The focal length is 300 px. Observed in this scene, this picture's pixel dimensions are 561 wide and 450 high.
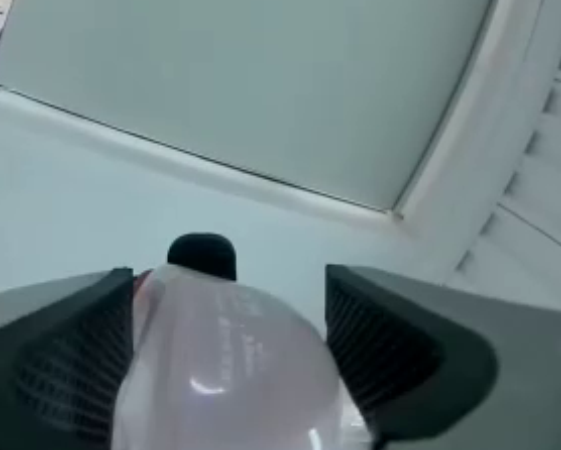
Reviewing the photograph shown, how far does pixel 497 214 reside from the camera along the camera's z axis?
1578mm

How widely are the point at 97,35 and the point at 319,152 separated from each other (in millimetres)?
1041

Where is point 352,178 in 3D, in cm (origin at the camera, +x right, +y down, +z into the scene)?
(36.1, -22.1, 152.1)

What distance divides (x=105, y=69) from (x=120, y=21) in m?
0.18

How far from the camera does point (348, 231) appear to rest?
54.46 inches

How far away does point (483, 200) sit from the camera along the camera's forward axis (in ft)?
4.96

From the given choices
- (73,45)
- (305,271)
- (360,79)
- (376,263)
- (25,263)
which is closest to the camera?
(73,45)

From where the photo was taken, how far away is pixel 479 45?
1301mm

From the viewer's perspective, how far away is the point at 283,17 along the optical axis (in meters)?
0.96

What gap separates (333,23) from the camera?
1038 millimetres

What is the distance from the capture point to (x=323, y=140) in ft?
4.38

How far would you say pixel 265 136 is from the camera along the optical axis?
4.000ft

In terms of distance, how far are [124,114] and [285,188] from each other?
2.459 ft

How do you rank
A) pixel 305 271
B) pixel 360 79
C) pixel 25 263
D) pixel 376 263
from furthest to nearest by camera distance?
pixel 376 263
pixel 305 271
pixel 360 79
pixel 25 263

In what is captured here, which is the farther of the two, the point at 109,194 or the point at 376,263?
the point at 376,263

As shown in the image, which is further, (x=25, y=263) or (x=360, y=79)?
(x=360, y=79)

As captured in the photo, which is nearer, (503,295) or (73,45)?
(73,45)

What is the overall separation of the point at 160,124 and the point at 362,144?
0.94 metres

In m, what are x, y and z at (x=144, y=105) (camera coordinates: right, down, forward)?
(-0.499, -0.414, 0.974)

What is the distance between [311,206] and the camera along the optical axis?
4.439ft

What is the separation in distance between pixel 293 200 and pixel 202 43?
73.9 cm

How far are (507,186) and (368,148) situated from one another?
839mm

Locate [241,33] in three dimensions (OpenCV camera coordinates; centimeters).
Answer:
(-13.3, -68.7, 94.1)
